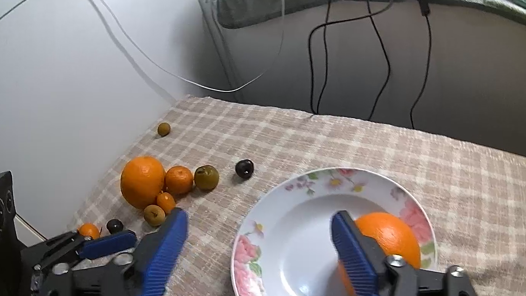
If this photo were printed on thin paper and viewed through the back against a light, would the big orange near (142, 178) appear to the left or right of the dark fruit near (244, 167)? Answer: Right.
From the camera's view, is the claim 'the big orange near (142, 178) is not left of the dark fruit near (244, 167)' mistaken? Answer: Yes.
